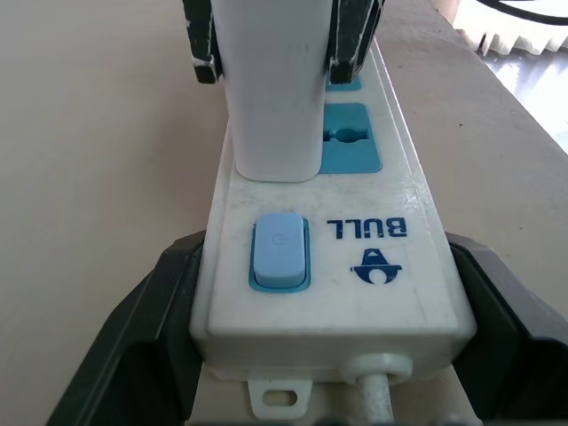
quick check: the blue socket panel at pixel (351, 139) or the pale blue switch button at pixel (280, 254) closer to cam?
the pale blue switch button
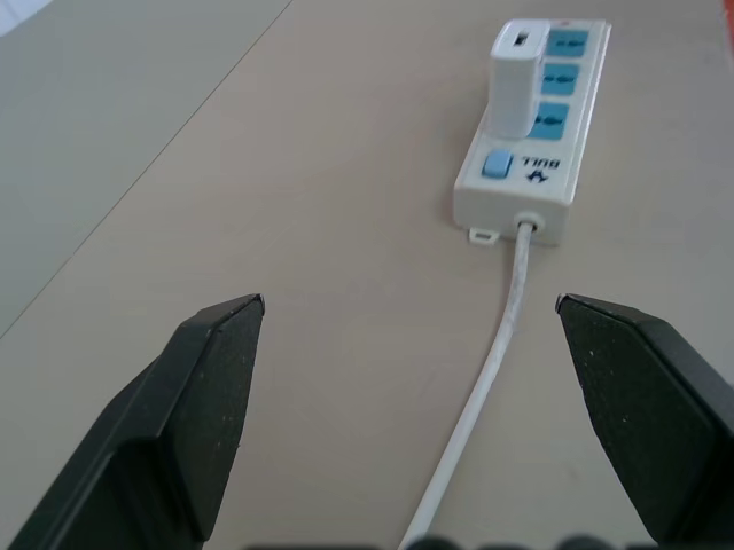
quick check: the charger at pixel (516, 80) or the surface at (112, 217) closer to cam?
the charger at pixel (516, 80)
